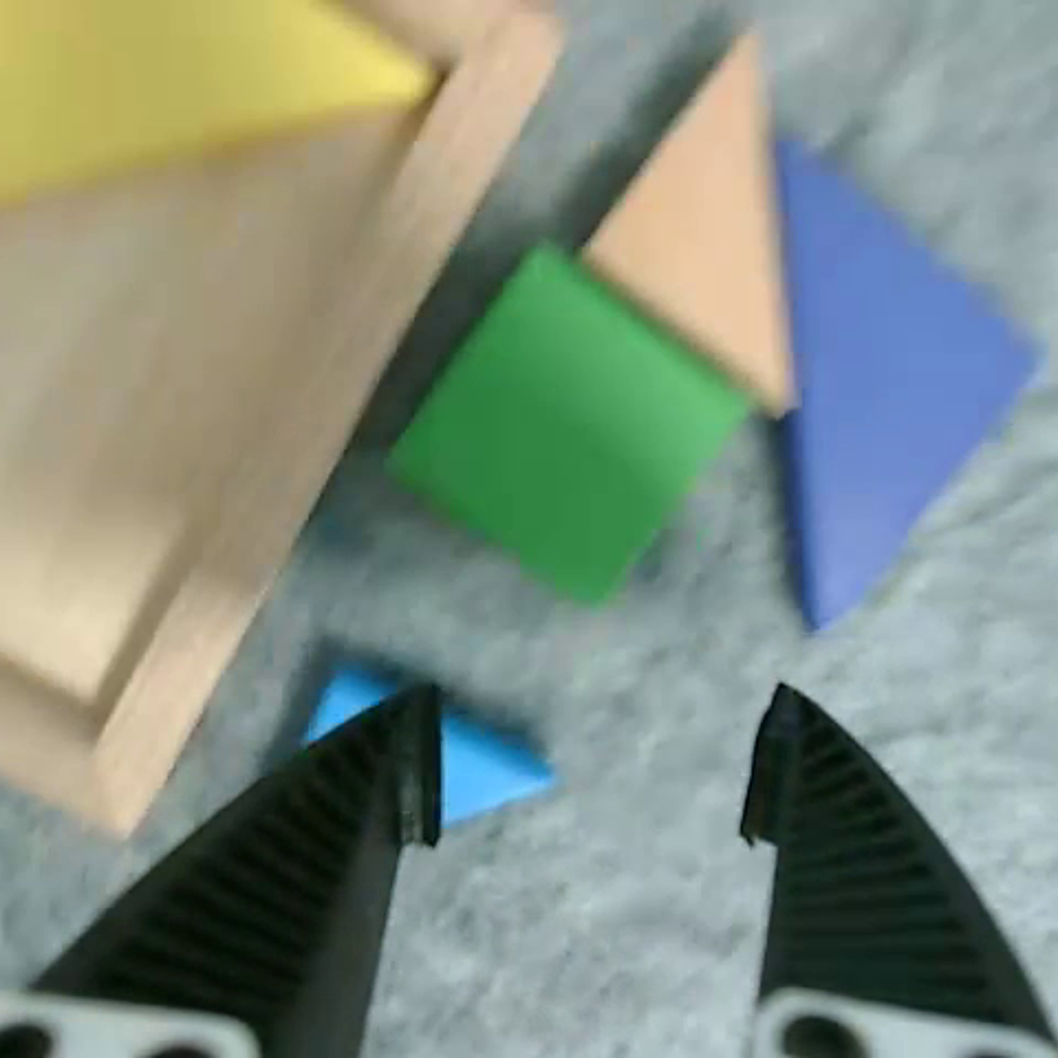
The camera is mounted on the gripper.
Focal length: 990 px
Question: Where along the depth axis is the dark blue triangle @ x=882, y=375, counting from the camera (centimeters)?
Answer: 13.2cm

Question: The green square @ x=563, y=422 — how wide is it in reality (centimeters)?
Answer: 3.6cm

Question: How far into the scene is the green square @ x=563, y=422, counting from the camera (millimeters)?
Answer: 133mm

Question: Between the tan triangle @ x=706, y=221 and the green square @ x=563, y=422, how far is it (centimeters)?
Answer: 3.2cm

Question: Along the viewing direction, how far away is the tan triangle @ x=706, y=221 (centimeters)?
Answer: 12.9cm

